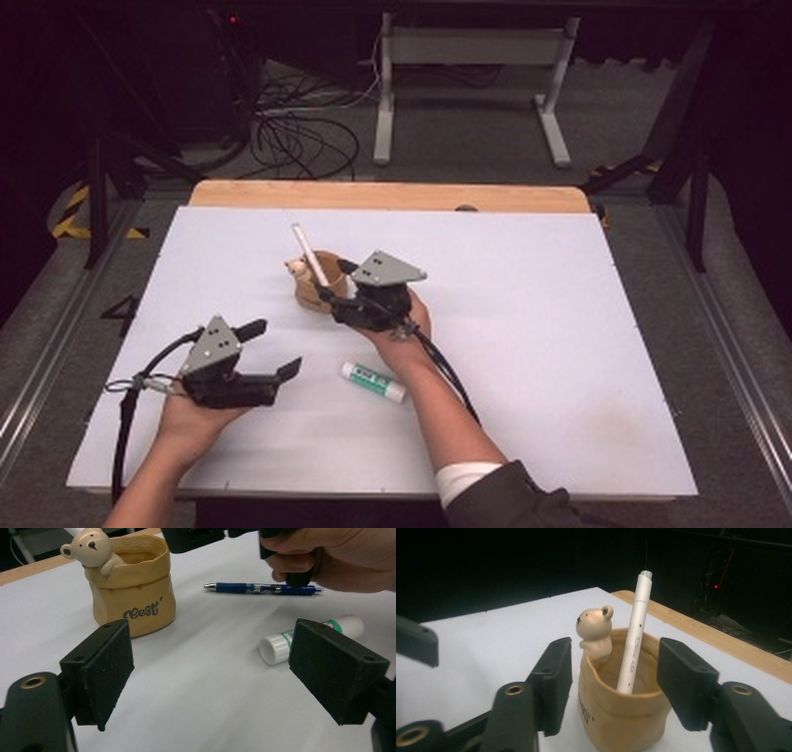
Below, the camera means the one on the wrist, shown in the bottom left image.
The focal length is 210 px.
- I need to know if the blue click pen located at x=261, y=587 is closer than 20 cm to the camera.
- No.
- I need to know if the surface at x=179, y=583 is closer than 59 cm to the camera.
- Yes.
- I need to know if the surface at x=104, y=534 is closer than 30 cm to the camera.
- Yes.
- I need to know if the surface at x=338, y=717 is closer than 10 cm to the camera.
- Yes.
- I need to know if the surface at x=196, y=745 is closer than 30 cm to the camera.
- Yes.
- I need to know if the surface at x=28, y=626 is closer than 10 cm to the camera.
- No.
